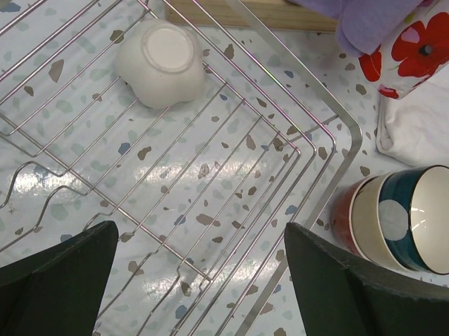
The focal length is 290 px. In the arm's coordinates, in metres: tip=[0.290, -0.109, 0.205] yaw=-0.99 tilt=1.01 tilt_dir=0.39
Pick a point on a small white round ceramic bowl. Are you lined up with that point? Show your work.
Small white round ceramic bowl: pixel (159, 63)
Where the gripper would land if lowered straight down: (159, 224)
Error right in the picture ≈ -0.012 m
Error up in the picture ≈ 0.157 m
Picture right, in the arm's axes = (cos(yaw), sin(yaw)) = (cos(-0.99), sin(-0.99)) = (0.549, -0.836)
Picture up, in the arm's axes = (-sin(yaw), cos(yaw)) = (0.836, 0.549)
Move = error right × picture right + error up × picture up = -0.012 × (0.549, -0.836) + 0.157 × (0.836, 0.549) = (0.125, 0.096) m
Target = tip + move = (0.290, -0.109) + (0.125, 0.096) = (0.415, -0.013) m
Length of the move = √(0.125² + 0.096²) = 0.158 m
Lined up (within 0.02 m)? 0.158 ≥ 0.02, so no
